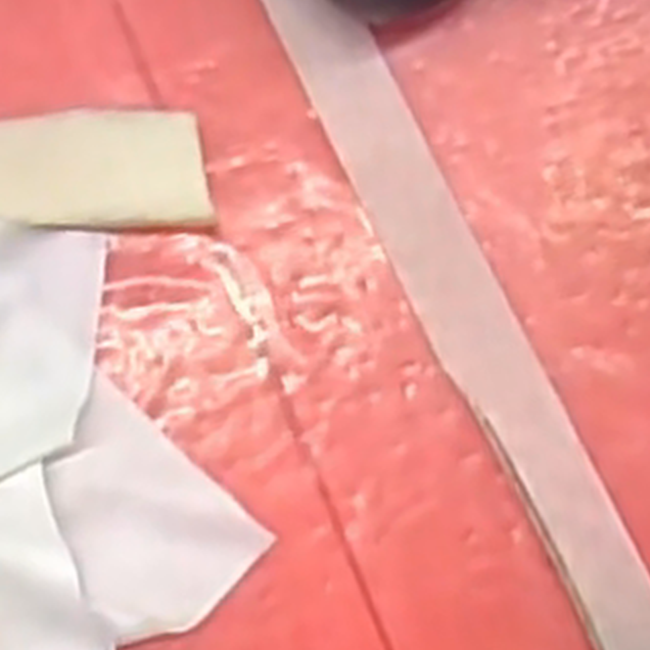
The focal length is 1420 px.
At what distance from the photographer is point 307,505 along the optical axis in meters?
0.303

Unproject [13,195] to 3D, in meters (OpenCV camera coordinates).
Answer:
(-0.066, -0.027, 0.296)

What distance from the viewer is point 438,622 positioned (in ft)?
0.999

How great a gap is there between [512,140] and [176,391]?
93 millimetres

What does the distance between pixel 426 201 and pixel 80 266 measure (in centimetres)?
7.7

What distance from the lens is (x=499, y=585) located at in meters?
0.306

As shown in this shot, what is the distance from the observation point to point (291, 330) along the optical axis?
30.8 centimetres

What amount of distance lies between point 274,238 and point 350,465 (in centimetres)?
5.1

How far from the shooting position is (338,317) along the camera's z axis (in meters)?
0.309

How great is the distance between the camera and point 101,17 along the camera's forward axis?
0.312 metres

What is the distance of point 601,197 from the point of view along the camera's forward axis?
1.053 ft

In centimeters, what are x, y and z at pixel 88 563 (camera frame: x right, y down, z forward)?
(-4.8, 4.9, 29.3)

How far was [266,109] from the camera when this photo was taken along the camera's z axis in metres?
0.313

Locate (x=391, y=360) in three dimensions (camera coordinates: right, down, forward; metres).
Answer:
(0.014, 0.007, 0.310)

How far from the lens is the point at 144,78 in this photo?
12.21 inches

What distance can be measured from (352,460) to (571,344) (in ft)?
0.175

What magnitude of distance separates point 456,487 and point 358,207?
0.206ft

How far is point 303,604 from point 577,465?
2.54 inches
